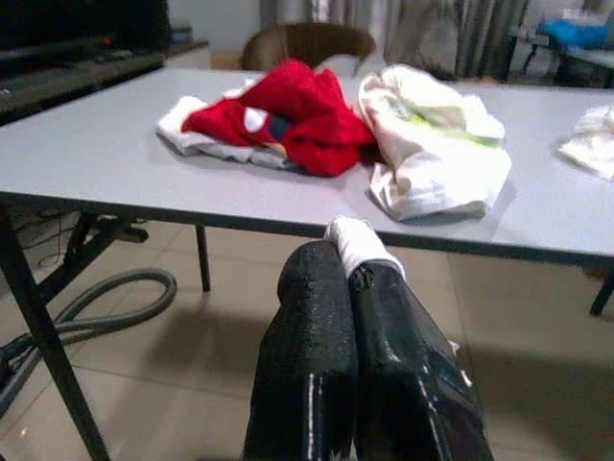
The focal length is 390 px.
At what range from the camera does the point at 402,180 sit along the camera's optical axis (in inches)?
14.16

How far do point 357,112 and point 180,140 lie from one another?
220mm

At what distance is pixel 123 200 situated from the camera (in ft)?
1.309

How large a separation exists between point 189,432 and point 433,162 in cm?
85.5

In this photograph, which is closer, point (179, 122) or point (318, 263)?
point (318, 263)

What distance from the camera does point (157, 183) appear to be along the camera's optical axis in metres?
0.430

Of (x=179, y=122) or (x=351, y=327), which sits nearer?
(x=351, y=327)

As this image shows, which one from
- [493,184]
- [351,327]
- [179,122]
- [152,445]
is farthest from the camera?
[152,445]

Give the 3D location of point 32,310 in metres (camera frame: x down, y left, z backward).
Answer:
(0.129, 0.443, -0.617)

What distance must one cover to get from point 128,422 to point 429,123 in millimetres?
935

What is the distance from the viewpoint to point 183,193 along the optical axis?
41.0 centimetres

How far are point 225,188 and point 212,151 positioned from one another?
3.24 inches

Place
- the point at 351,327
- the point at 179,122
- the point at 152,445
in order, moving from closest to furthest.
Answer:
the point at 351,327
the point at 179,122
the point at 152,445

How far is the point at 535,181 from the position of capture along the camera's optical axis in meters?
0.452

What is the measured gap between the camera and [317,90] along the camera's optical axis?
0.428 meters

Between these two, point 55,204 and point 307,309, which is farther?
point 55,204

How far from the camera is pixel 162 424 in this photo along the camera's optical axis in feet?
3.033

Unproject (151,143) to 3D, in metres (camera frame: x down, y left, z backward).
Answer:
(-0.117, 0.219, -0.533)

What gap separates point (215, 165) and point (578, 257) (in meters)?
0.383

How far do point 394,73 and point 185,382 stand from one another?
2.961 feet

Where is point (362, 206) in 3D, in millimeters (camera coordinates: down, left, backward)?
(-23, -50, -386)

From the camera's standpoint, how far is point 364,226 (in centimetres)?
9.9

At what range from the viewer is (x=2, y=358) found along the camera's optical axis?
1.001 metres
